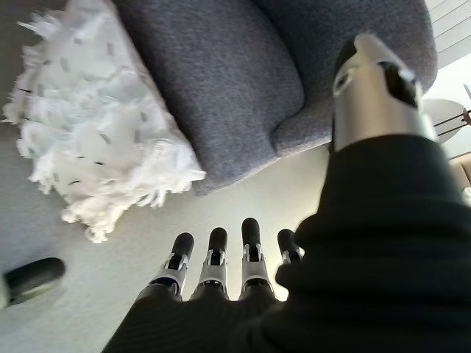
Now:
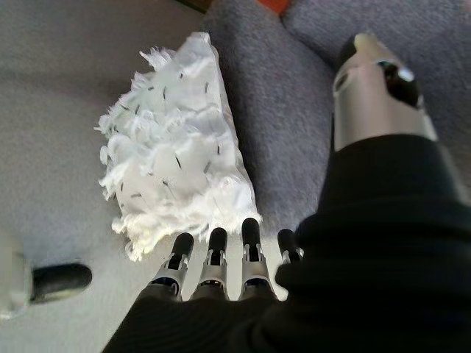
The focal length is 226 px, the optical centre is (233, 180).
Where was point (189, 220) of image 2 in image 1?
[138, 191]
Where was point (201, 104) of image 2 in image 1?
[110, 70]
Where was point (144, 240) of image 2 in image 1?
[101, 221]
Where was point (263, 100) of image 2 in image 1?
[178, 51]
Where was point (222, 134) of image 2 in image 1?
[143, 98]
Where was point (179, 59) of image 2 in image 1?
[68, 21]
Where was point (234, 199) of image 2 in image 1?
[174, 161]
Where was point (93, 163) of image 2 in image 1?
[16, 160]
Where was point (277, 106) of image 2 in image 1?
[194, 54]
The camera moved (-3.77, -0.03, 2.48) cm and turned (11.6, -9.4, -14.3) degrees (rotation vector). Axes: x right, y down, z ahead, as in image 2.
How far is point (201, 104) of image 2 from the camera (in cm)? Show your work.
In image 1: (110, 70)
Lens distortion: small
Corrected for the turn = (110, 70) rotated by (-11.6, 9.4, 14.3) degrees = (183, 108)
Parallax in x = 183 - 201 = -18 px
Pixels from centre = 183 - 233 = -50 px
Depth = (focal length × move right - pixels from centre × move ahead) / parallax = (226 × (-3.77) - (-50) × 2.48) / (-18) = (-852.02 - (-124)) / (-18) = -728.02 / (-18) = 40.4 cm
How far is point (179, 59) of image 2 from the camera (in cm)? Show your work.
In image 1: (68, 21)
Lens distortion: small
Corrected for the turn = (68, 21) rotated by (-11.6, 9.4, 14.3) degrees = (163, 67)
Parallax in x = 163 - 179 = -16 px
Pixels from centre = 163 - 233 = -70 px
Depth = (focal length × move right - pixels from centre × move ahead) / parallax = (226 × (-3.77) - (-70) × 2.48) / (-16) = (-852.02 - (-173.6)) / (-16) = -678.42 / (-16) = 42.4 cm
